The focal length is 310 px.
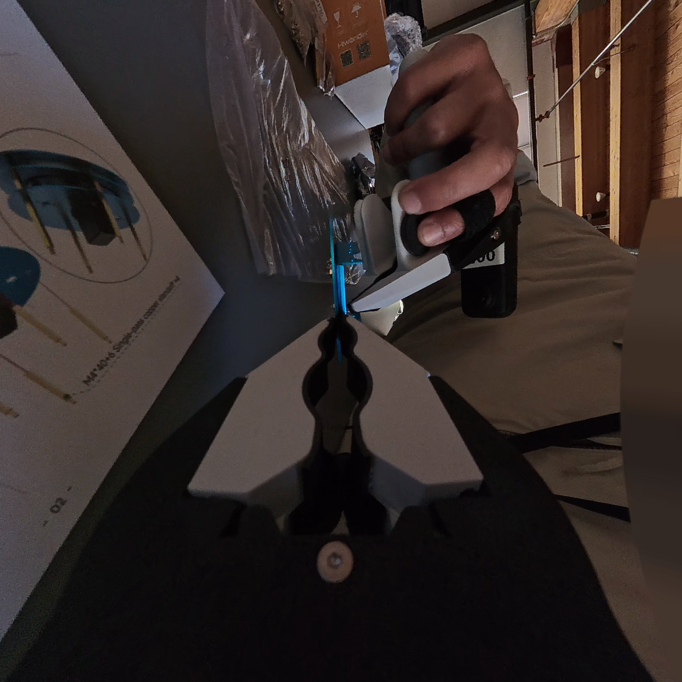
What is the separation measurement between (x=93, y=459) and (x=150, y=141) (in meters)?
0.126

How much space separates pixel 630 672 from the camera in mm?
41

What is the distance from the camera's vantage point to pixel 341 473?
240 mm

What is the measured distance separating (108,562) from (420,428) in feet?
0.221

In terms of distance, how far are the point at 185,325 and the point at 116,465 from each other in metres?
0.059

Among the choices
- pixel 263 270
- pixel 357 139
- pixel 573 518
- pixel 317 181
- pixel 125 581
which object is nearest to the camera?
pixel 125 581

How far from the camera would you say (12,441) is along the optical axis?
0.250 feet

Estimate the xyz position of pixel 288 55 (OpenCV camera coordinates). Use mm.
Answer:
(-51, -280, 310)

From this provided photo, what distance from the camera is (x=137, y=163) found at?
0.408 feet

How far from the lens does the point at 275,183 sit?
236 mm

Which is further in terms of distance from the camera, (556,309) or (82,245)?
(556,309)

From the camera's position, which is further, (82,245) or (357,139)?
(357,139)

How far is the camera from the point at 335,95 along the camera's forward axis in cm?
47.7

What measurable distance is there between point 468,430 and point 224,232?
0.157 metres

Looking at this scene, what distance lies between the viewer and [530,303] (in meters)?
0.316

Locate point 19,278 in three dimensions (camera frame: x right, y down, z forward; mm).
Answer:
(-86, -16, 83)

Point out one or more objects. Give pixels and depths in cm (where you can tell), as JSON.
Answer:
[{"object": "grey table", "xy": [133, 79], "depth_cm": 12.9}, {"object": "crumpled clear plastic bag", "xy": [277, 160]}, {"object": "disc", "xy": [339, 294], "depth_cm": 13.5}, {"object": "cardboard box", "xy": [352, 28], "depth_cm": 41.2}, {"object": "printed instruction sheet", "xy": [54, 258], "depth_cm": 9.1}]

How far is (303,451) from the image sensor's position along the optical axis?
7.2cm
